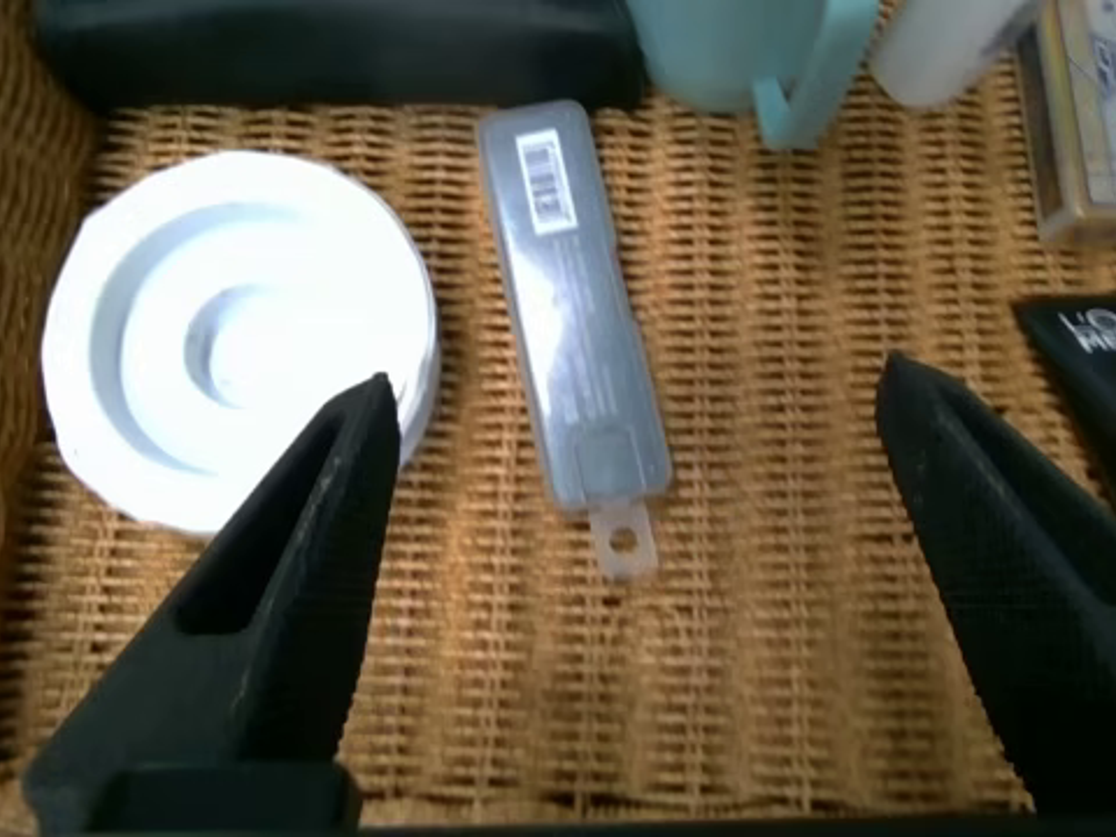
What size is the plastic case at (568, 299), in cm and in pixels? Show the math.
Real size ≈ 14.5 cm
Edges: (524, 107), (633, 576)
Size in the image = sqrt((633 - 524)^2 + (576 - 107)^2) = 481 px
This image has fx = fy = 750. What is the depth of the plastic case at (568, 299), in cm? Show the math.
Distance from the camera = focal length * real size / size in the image = 750 * 14.5 / 481 = 22.6 cm
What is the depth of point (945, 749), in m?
0.21
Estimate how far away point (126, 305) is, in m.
0.20
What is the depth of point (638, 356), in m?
0.22
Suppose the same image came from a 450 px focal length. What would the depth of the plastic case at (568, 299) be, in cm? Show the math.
Distance from the camera = focal length * real size / size in the image = 450 * 14.5 / 481 = 13.6 cm
